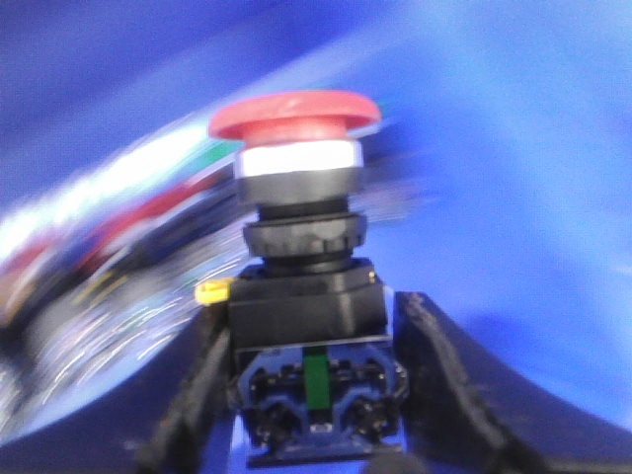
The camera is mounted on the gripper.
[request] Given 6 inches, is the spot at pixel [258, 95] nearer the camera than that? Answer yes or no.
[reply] No.
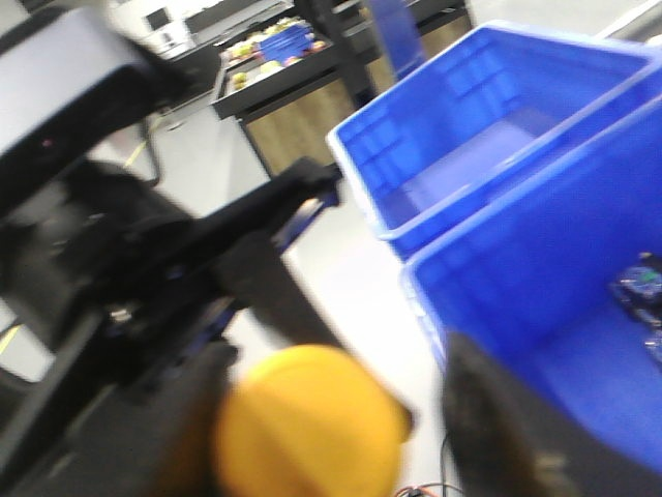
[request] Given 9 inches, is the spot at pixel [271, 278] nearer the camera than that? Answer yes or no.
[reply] Yes.
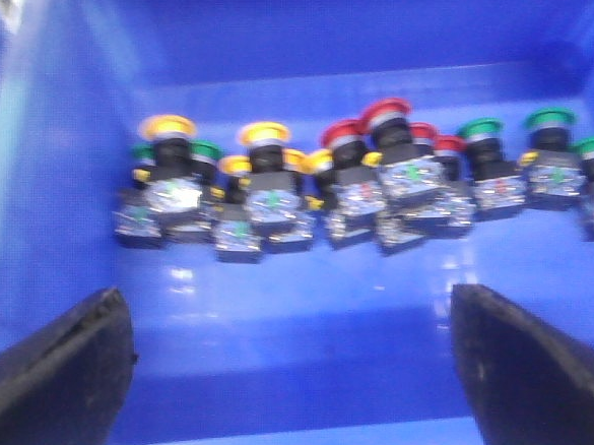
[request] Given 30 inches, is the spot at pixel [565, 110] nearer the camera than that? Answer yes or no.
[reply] Yes.
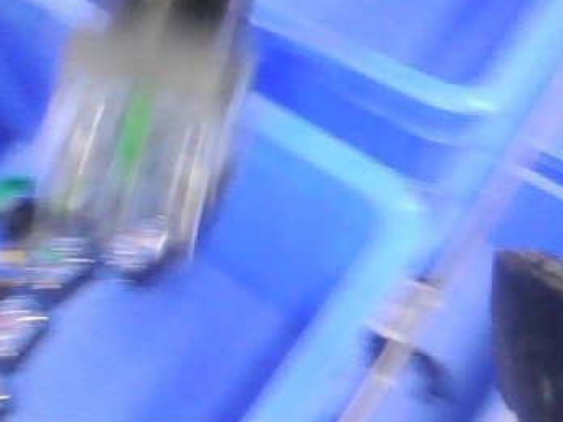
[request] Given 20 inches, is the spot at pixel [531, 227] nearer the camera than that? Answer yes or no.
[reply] No.
